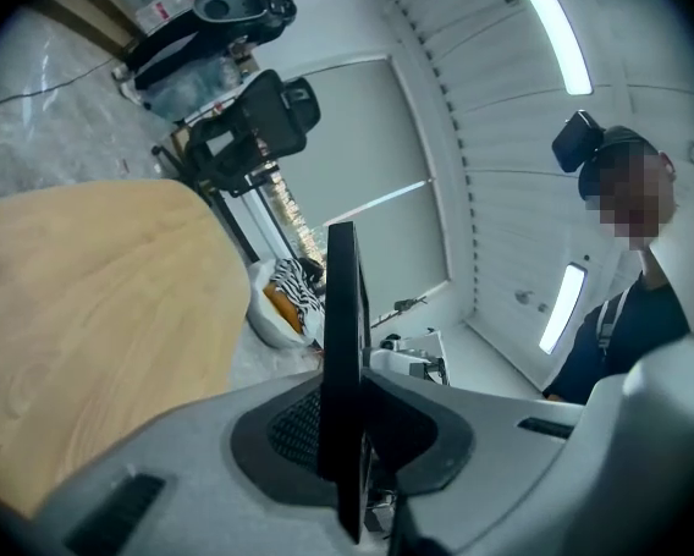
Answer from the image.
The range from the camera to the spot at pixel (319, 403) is 8.4 centimetres.
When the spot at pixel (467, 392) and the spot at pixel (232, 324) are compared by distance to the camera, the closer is the spot at pixel (467, 392).
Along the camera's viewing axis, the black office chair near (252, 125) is 62.9 centimetres out.
